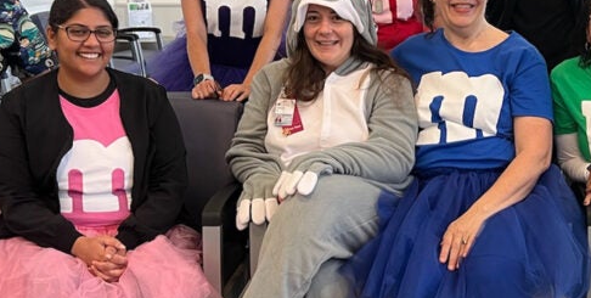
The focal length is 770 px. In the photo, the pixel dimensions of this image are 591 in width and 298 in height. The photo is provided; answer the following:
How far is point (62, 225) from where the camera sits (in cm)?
216

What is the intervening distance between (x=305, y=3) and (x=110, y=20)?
556 millimetres

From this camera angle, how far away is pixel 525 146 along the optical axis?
2.16 metres

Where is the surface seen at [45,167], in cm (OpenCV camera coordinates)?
(-68, 5, 221)

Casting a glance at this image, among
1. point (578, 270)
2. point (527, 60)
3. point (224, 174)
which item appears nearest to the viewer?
point (578, 270)

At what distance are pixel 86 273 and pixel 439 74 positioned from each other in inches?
44.4

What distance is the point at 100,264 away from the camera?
2.11 metres

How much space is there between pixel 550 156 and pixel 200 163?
3.79 ft

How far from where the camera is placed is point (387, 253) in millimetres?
2011

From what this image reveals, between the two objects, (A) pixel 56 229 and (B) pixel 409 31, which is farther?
(B) pixel 409 31

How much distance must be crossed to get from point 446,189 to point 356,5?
0.62 m

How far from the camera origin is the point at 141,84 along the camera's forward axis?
230cm

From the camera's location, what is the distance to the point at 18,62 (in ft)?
7.59

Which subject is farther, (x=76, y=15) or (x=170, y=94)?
(x=170, y=94)

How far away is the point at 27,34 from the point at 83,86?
0.22m

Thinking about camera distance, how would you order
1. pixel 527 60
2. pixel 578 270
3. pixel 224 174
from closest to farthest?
pixel 578 270 → pixel 527 60 → pixel 224 174

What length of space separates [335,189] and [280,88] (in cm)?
46

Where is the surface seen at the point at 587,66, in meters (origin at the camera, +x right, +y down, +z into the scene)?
(0.89, -0.25, 2.24)

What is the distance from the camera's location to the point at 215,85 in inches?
105

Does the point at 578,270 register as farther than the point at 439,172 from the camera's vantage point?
No

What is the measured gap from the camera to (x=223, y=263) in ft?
7.48

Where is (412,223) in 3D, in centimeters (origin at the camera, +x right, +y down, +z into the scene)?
(32, 20, 204)

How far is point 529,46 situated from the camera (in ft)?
7.39
